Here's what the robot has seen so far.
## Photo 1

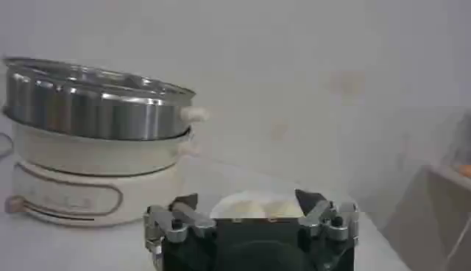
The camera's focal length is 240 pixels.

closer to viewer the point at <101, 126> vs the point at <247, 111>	point at <101, 126>
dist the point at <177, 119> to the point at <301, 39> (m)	0.454
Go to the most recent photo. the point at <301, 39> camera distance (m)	0.659
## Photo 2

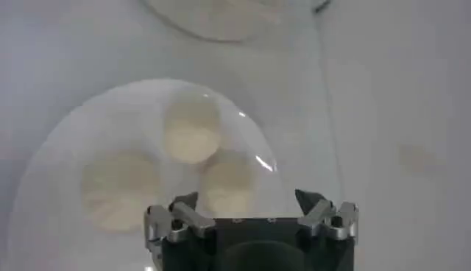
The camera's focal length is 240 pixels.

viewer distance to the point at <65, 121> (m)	0.237
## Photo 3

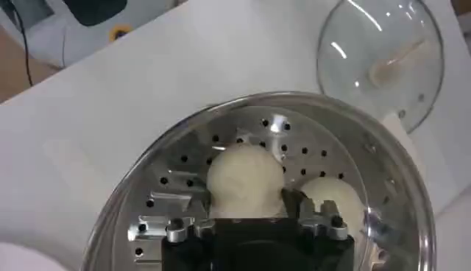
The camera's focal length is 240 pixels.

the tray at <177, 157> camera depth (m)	0.221
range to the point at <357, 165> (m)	0.271
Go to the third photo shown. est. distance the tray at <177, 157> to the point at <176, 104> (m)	0.165
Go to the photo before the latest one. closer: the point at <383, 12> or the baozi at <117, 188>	baozi at <117, 188>
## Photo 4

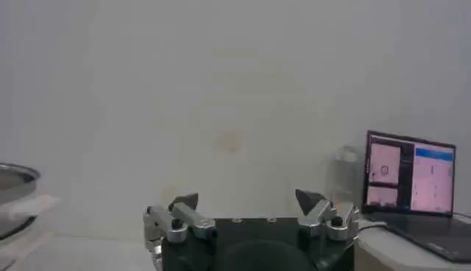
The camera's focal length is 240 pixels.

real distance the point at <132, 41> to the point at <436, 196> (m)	1.026
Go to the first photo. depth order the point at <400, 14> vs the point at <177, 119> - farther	point at <400, 14>
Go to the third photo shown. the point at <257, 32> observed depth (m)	0.392
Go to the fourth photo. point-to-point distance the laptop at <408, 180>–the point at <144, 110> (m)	0.818
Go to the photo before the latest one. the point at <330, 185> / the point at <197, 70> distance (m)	0.253
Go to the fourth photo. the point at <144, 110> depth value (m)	0.675
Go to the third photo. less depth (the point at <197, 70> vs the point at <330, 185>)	point at <330, 185>
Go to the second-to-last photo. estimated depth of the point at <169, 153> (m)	0.217
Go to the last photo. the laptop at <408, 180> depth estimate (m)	0.727
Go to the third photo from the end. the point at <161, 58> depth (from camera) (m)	0.328
